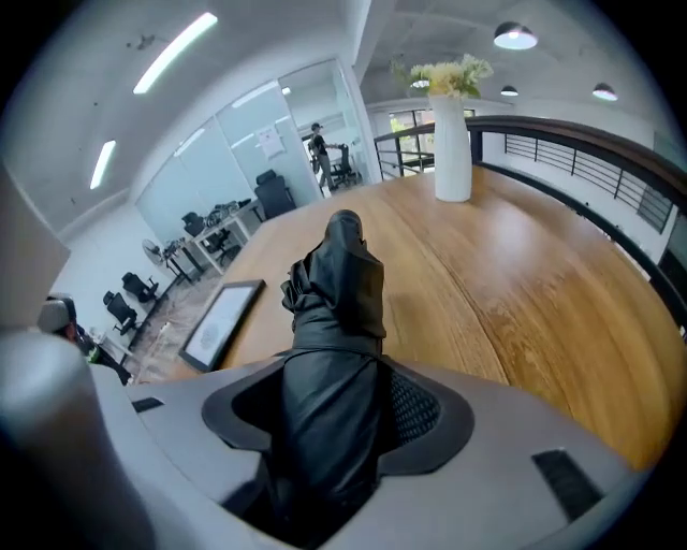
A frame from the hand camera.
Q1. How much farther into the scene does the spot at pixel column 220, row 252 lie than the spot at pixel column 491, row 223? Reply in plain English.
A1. My estimate is 2.706 meters.

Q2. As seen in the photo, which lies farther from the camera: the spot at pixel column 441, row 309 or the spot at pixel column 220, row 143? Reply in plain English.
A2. The spot at pixel column 220, row 143, I'd say.

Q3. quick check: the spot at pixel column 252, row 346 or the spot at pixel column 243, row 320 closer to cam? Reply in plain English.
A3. The spot at pixel column 252, row 346 is nearer the lens.

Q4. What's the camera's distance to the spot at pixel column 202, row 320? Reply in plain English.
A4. The depth is 0.291 meters.

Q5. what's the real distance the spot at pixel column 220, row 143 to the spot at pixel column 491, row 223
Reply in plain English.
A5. Straight line: 3.329 meters.

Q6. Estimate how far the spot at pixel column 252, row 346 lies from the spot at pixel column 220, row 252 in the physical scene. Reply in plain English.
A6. About 3.716 meters apart.

